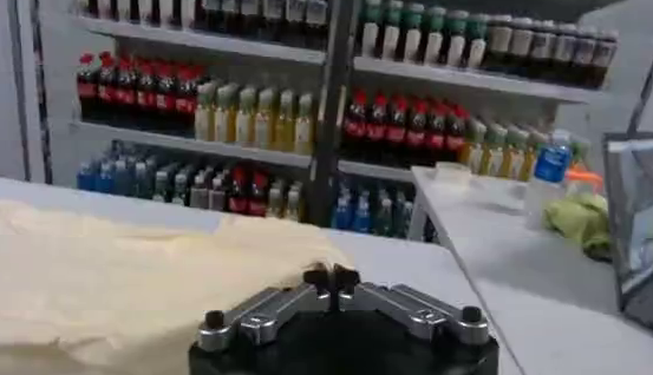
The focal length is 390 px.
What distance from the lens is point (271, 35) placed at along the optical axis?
1.354m

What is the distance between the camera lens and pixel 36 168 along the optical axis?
6.836 ft

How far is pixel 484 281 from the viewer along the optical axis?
0.585 meters

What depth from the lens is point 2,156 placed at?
208.1 centimetres

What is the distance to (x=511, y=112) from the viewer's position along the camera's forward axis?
164.4 cm

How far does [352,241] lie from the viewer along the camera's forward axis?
0.643 meters

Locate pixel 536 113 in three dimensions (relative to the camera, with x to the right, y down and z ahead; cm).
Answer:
(88.3, -30.9, 165.0)

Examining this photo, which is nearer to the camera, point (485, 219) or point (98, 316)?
point (98, 316)

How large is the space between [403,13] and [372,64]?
194 mm

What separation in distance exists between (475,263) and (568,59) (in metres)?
1.043

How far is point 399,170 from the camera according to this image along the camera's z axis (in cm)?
137.2

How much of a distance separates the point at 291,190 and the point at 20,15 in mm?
1655

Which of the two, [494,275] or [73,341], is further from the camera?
[494,275]

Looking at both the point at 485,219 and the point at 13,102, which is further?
the point at 13,102

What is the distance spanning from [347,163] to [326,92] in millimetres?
254

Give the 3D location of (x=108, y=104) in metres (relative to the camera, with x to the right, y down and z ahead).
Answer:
(-0.786, -0.299, 1.392)

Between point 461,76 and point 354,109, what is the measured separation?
1.207ft

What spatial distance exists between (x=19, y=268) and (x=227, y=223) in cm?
27.5

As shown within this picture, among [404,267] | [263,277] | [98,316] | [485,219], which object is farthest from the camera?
[485,219]

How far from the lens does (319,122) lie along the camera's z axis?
4.176 feet

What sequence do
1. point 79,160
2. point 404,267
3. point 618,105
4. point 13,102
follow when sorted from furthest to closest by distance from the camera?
point 13,102 > point 79,160 > point 618,105 > point 404,267

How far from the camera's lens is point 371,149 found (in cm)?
142.0

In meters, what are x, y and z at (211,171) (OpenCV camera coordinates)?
(-0.452, -0.063, 1.538)
